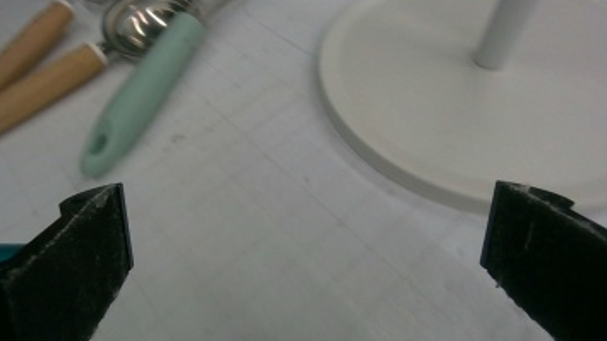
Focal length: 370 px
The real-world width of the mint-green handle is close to 2.5 cm.
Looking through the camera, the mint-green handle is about 21.9 cm away.
